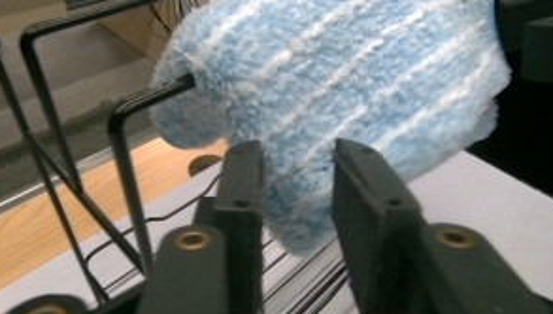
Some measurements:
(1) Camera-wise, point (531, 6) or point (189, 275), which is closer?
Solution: point (189, 275)
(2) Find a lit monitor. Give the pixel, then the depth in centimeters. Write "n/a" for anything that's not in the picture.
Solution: n/a
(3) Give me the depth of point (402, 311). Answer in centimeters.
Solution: 7.8 cm
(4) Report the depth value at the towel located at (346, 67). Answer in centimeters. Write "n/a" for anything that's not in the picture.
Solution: 13.2 cm
